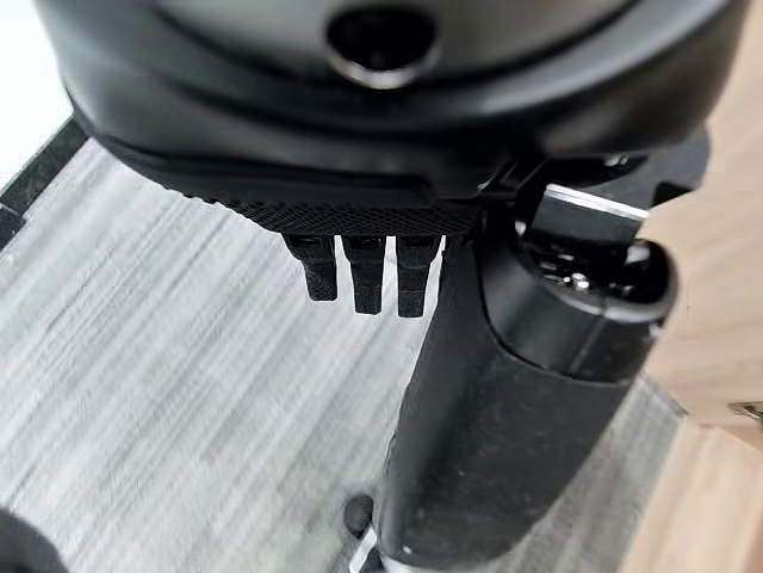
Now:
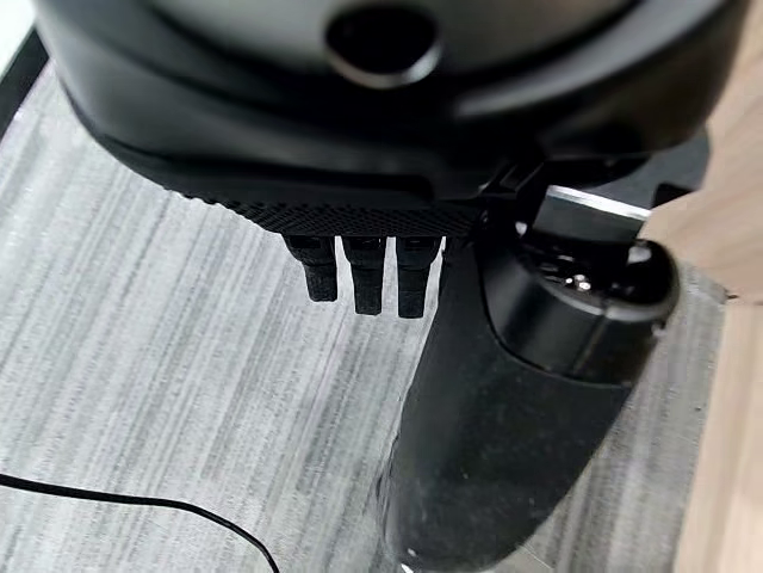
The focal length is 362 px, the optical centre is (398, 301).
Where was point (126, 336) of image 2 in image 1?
[170, 325]
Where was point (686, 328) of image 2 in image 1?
[642, 430]
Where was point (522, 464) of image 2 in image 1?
on the gripper
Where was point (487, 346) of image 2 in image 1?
on the gripper
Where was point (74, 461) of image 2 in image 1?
[100, 421]
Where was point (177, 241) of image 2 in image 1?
[230, 256]
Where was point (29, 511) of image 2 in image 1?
[50, 456]
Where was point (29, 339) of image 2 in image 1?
[88, 309]
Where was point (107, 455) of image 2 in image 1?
[129, 423]
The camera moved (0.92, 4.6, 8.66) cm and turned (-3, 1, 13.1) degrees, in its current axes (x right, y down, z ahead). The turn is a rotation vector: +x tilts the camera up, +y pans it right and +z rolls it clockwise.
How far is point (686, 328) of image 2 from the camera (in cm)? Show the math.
Match in image 1: (642, 430)
Lens distortion: small
Without the rotation = (642, 430) rotated by (3, -1, -13.1) degrees = (650, 352)
Disparity in x = 650 - 686 = -36 px
Pixels from centre = 650 - 398 = 252 px
Depth = (focal length * move right - pixels from centre * move ahead) / disparity = (362 * 0.92 - 252 * 8.66) / (-36) = (333.04 - 2182.32) / (-36) = -1849.28 / (-36) = 51.4 cm
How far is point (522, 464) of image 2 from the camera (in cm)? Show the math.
Match in image 1: it moves with the camera, so can't triangulate
Estimated depth ≈ 6.7 cm
